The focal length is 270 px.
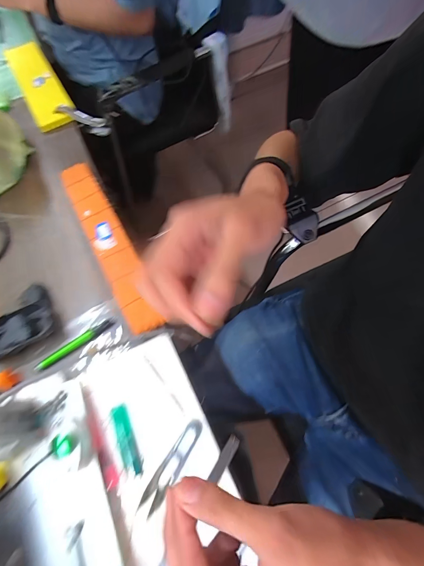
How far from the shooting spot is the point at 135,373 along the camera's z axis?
0.36 m

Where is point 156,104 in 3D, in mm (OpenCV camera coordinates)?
(-158, -509, 751)

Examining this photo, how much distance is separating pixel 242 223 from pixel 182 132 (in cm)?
79.0

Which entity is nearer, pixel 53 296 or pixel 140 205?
pixel 53 296

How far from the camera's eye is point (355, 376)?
0.38 m

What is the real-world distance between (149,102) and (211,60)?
0.638ft

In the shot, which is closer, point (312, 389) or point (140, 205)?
point (312, 389)

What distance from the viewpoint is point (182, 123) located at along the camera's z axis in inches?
30.96

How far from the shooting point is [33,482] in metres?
0.30

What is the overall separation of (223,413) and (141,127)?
0.79m

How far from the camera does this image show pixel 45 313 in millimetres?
370

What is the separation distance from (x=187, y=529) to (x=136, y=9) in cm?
85.8

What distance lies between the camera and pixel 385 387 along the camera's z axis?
35.3 cm

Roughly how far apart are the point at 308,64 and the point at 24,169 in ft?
2.25

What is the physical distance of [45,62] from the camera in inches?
24.81

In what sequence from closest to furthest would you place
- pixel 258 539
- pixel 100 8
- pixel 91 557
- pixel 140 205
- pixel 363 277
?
pixel 258 539 < pixel 91 557 < pixel 363 277 < pixel 100 8 < pixel 140 205

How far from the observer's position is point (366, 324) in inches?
14.85

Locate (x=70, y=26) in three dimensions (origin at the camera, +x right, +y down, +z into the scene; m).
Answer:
(-0.341, -0.616, 0.621)

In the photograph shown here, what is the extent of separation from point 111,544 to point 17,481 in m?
0.12

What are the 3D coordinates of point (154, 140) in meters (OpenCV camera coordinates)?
(-0.179, -0.441, 0.816)

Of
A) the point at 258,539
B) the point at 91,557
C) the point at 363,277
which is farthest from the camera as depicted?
the point at 363,277

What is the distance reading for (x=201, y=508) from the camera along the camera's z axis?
17.0 centimetres
